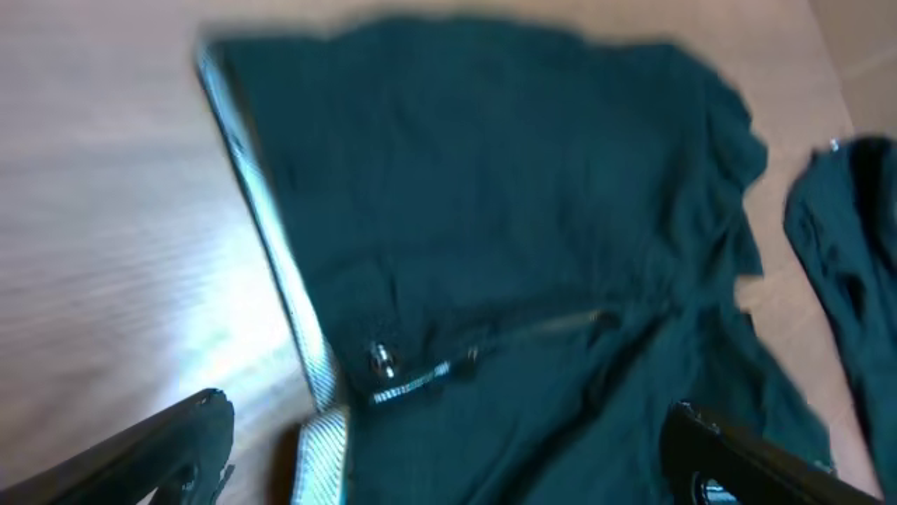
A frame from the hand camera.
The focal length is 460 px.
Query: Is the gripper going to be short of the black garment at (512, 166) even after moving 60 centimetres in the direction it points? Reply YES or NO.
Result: NO
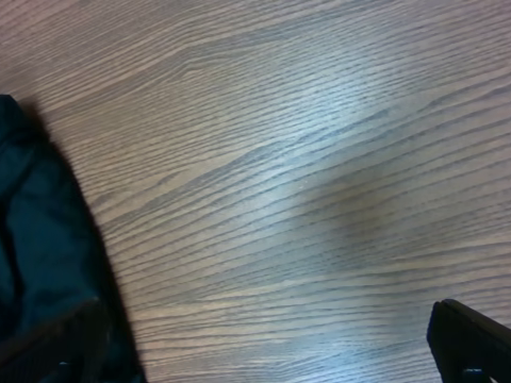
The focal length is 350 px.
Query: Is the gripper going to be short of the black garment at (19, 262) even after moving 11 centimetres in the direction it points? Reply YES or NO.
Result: YES
